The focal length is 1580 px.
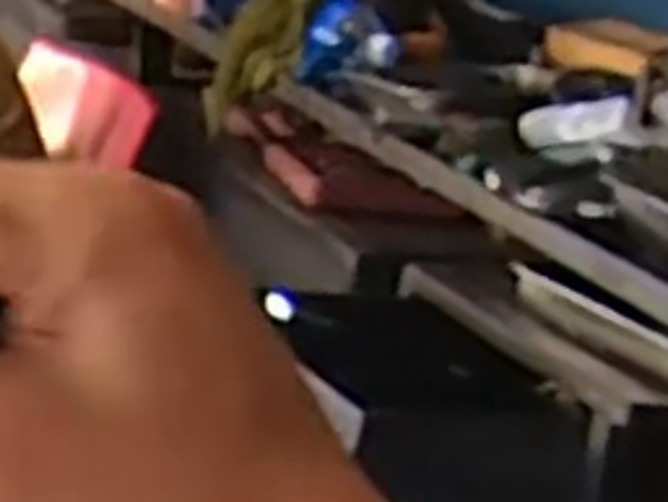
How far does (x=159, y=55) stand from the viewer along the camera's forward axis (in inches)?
84.87

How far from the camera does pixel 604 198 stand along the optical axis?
3.743ft

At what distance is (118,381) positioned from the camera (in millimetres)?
299

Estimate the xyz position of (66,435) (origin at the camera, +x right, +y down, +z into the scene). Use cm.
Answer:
(-5.1, 3.5, 29.9)

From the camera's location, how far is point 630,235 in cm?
111.4

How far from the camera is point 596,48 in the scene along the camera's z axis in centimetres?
167.7

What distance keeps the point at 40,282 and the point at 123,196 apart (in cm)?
2.4

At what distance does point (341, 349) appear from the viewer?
1545mm

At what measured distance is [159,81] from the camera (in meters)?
2.186

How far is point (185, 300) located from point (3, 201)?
0.041m

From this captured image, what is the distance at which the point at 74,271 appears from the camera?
1.006 feet

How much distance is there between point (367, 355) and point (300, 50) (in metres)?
0.346

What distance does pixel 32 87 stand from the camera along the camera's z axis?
1988mm

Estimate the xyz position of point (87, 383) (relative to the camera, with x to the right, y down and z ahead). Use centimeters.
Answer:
(-4.7, 2.5, 29.9)

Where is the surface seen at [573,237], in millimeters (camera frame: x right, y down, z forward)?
(178, -9, 1175)
